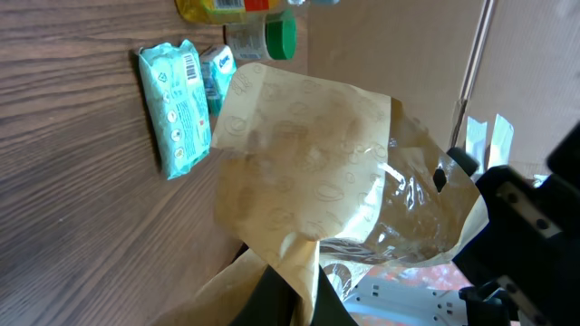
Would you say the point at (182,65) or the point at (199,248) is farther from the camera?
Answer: point at (199,248)
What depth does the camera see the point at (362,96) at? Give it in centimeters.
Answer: 8.9
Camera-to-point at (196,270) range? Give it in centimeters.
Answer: 39.3
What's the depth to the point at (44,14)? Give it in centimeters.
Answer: 18.5
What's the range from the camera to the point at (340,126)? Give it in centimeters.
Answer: 8.3
